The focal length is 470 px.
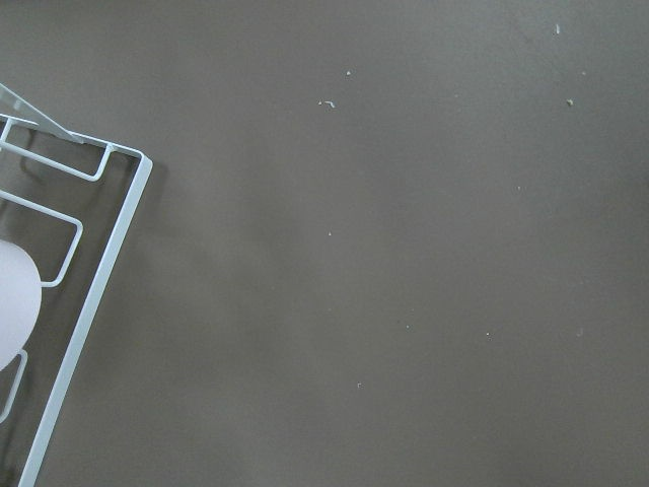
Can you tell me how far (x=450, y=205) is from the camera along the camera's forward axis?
0.305 m

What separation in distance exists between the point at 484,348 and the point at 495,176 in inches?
4.36

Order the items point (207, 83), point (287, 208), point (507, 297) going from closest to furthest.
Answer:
point (507, 297)
point (287, 208)
point (207, 83)

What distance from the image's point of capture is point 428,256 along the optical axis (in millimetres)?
299

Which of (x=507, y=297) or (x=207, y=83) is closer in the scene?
(x=507, y=297)

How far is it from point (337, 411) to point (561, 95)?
25.3 cm

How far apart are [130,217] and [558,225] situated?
10.95 inches

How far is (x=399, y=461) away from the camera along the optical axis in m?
0.277

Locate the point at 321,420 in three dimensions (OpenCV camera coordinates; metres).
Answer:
(-0.002, 0.105, 0.284)

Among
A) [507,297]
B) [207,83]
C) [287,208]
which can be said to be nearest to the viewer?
[507,297]

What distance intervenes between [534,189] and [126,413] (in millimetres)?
294

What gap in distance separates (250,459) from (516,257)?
0.204 m

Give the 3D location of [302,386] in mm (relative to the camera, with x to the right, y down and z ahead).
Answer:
(-14, 85, 288)

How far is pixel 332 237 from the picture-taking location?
30.6 centimetres

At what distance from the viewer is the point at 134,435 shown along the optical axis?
28.9cm

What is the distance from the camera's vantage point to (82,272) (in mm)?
311

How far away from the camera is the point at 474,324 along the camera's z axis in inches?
11.39

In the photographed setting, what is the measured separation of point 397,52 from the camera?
329 mm

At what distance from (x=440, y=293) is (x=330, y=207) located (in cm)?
9.0

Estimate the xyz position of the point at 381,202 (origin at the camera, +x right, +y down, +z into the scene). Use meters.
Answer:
(0.037, -0.029, 0.308)

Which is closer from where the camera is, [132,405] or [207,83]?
[132,405]

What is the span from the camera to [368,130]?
319mm
